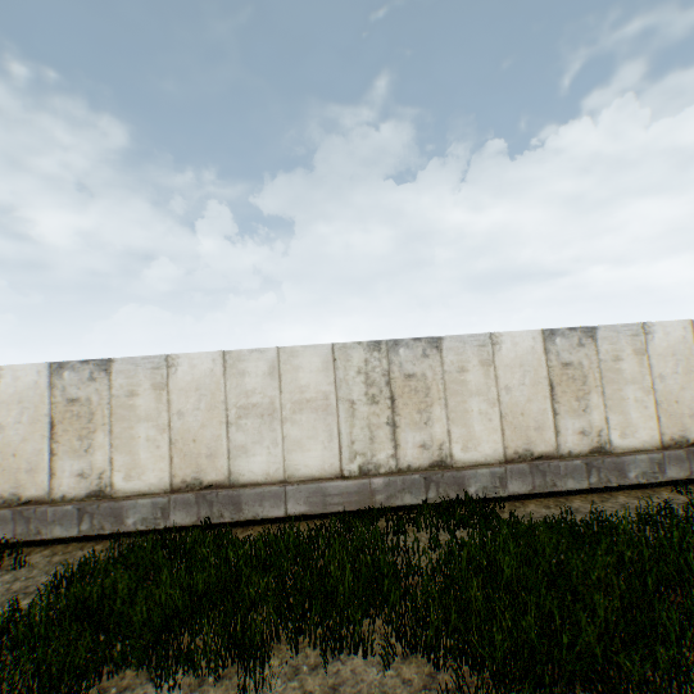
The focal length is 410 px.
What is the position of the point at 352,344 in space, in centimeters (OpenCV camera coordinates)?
(12, -6, 930)

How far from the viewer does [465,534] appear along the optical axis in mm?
7741

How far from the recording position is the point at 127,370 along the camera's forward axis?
29.7ft

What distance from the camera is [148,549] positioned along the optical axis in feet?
25.6

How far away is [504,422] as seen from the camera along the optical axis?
30.7 feet

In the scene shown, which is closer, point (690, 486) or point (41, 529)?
point (41, 529)

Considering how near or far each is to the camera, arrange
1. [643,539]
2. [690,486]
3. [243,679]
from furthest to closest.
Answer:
[690,486]
[643,539]
[243,679]

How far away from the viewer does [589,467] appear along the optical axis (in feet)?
30.6

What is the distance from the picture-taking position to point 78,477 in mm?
8854

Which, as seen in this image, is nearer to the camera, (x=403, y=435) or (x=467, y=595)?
(x=467, y=595)

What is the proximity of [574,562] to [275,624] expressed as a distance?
412 cm

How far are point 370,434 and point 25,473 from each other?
731cm

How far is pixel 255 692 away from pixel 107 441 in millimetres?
6456

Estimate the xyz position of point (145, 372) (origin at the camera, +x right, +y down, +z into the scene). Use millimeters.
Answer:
(-4396, 561, 9054)

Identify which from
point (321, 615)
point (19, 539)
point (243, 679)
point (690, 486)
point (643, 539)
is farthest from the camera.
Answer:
point (690, 486)

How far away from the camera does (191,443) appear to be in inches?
355

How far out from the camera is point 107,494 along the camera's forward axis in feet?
29.1

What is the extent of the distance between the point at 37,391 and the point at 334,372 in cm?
636

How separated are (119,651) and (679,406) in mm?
11511

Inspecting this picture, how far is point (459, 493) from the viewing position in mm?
9158

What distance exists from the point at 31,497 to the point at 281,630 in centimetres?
676

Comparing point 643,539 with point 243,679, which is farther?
point 643,539

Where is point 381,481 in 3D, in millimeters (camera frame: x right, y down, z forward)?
(760, 2939, 9095)
